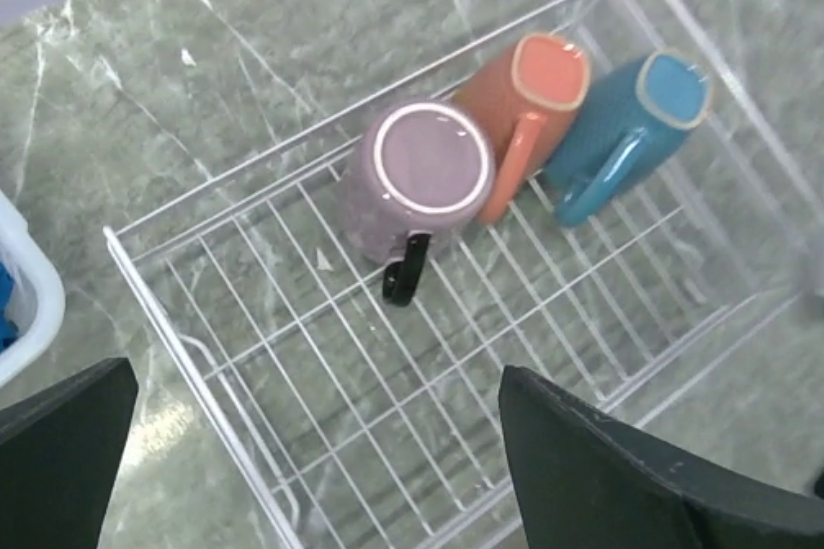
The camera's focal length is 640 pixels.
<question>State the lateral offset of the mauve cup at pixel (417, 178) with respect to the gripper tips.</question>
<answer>0.048 m right</answer>
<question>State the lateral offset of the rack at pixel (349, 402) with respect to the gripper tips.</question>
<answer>0.010 m right</answer>
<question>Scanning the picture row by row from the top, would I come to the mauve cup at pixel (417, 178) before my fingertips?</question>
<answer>yes</answer>
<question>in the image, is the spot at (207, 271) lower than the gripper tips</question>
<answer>no</answer>
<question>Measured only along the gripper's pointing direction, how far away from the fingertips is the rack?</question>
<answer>0.161 m</answer>
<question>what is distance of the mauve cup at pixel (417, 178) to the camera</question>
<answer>0.374 m</answer>
